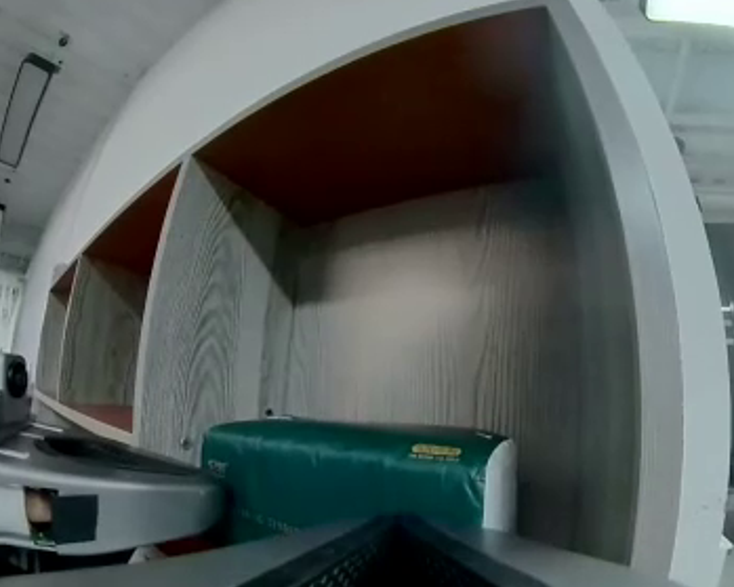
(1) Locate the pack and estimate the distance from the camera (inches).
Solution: x=352, y=470, 4.4 inches
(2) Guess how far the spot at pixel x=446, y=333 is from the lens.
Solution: 8.8 inches
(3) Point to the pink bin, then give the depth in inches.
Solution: pink bin not found
